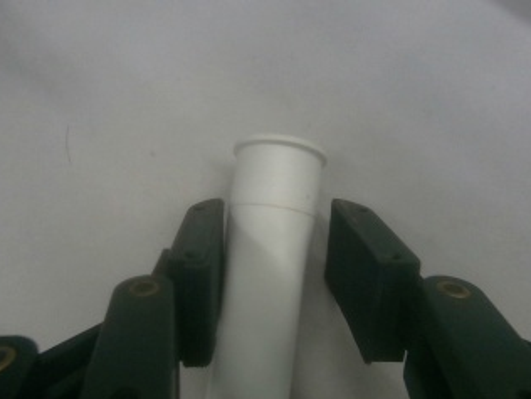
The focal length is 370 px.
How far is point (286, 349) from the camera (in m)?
0.087
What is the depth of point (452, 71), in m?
0.125
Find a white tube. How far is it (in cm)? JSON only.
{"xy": [279, 160], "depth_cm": 9.3}
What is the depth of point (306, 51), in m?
0.129
